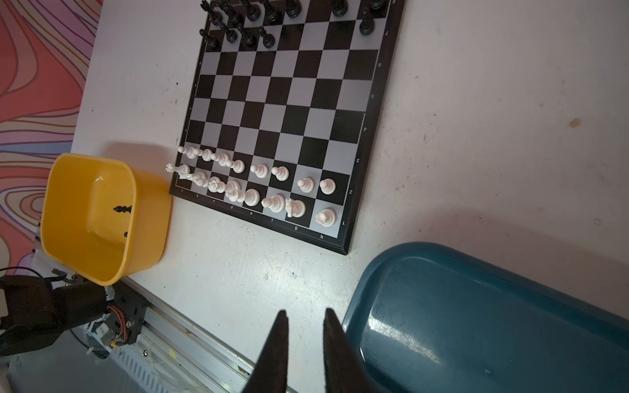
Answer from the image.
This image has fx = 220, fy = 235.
**Question:** Would the black pawn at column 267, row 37 come within reach after the fingertips travel 15 centimeters straight toward it?
A: No B: Yes
**Answer:** A: No

**Question:** To reach the black pawn, which vertical direction in the picture must the board at column 285, row 105 travel?
A: up B: down
**Answer:** A: up

**Question:** Should the gripper move to the right or to the left in order to line up with the board at column 285, row 105?
A: left B: right
**Answer:** A: left

**Question:** Does moving the gripper forward 10 centimeters result in the fingertips passing the board at column 285, row 105?
A: No B: Yes
**Answer:** A: No

